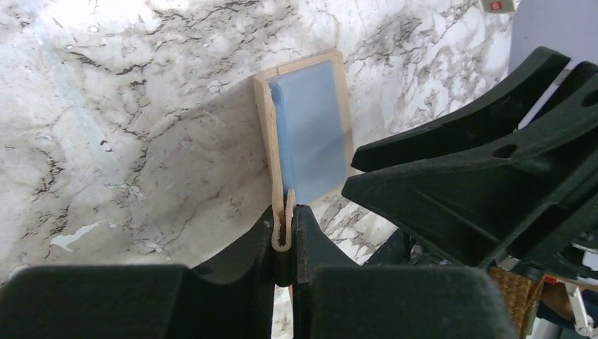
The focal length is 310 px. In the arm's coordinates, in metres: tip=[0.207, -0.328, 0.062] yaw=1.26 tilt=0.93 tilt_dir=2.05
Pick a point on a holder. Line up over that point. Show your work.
Holder: pixel (304, 127)
Spot straight below the gripper: (230, 187)
Offset right in the picture ~ 0.057 m
Offset up in the picture ~ 0.032 m
Picture right, in the arm's axes = (cos(yaw), sin(yaw)) = (cos(1.26), sin(1.26)) = (0.306, 0.952)
Picture up, in the arm's axes = (-sin(yaw), cos(yaw)) = (-0.952, 0.306)
Move = offset right * picture right + offset up * picture up = 0.057 * (0.306, 0.952) + 0.032 * (-0.952, 0.306) = (-0.013, 0.064) m
Goal = tip + move = (0.207, -0.328) + (-0.013, 0.064) = (0.194, -0.264) m
Length of the move = sqrt((-0.013)**2 + 0.064**2) = 0.065 m
Lined up before moving (within 0.02 m)? 0.065 >= 0.02, so no
